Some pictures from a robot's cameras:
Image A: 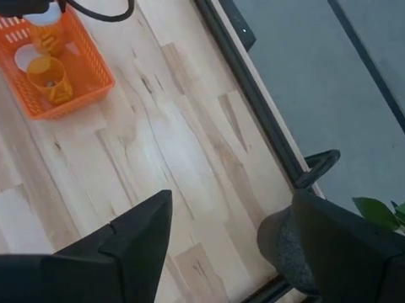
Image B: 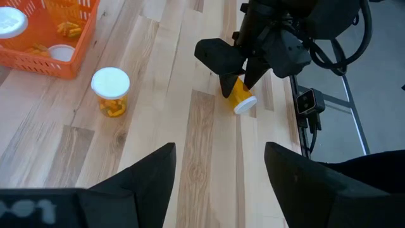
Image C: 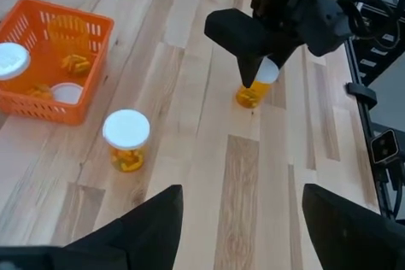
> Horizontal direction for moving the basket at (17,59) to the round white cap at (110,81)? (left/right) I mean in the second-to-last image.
right
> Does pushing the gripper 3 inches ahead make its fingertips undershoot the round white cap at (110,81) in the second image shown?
yes
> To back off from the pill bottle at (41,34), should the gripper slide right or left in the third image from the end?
right
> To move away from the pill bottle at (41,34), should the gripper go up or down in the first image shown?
down
